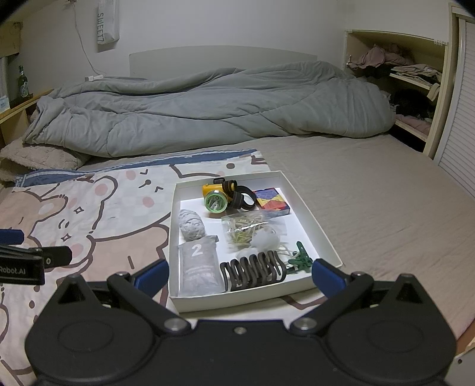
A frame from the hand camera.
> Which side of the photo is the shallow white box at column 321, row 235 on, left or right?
right
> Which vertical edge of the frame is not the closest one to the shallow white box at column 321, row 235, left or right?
left
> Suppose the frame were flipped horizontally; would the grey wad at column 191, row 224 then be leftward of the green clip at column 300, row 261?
no
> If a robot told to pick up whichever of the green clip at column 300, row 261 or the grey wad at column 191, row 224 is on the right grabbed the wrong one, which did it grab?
the grey wad
